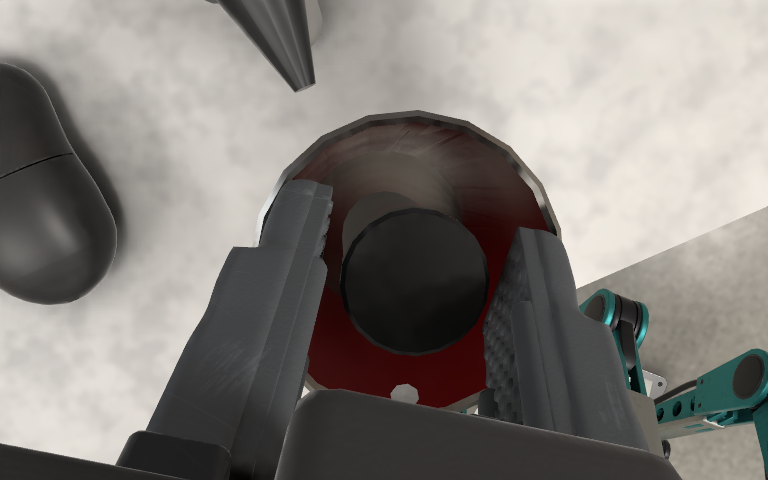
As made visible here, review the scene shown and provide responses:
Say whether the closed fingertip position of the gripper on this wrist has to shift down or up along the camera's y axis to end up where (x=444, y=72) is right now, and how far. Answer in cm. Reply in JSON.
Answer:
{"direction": "up", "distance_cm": 8.2}

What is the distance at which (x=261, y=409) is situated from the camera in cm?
9.4

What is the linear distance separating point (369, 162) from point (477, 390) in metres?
0.098

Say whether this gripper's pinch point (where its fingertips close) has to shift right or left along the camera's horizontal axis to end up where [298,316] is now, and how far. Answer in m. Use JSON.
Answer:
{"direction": "left", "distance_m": 0.020}

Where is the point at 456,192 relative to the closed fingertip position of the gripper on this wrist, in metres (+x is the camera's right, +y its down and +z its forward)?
(0.017, -0.019, 0.073)

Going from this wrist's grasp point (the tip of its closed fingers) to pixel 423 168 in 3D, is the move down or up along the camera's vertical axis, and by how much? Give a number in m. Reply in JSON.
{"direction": "up", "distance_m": 0.027}

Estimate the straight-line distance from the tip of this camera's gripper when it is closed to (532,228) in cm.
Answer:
3.0

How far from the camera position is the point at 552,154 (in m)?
0.341

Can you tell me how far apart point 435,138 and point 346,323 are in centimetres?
6.7

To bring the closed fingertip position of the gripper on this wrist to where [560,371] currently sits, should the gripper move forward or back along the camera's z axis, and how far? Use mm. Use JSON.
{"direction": "back", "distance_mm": 45}

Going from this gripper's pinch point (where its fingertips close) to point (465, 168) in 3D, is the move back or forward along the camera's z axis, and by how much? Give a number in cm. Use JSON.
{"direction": "forward", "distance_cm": 3.5}

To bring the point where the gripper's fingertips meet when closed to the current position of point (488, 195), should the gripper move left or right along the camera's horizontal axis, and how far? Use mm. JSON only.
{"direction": "right", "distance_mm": 22}

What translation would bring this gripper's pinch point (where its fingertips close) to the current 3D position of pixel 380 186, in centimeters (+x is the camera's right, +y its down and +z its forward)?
(-0.7, -2.2, 7.5)

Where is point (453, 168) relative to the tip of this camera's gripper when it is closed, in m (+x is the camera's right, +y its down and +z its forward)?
(0.014, -0.025, 0.049)

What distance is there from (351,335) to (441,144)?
0.060m

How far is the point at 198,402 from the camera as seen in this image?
92 millimetres

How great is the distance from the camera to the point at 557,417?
4.11 inches

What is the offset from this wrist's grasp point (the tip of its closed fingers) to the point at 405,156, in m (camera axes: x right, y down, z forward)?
(0.001, -0.031, 0.075)

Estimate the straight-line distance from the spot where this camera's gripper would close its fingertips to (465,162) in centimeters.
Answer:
4.1

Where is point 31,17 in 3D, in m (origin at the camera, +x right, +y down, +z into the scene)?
(-0.161, -0.102, 0.327)
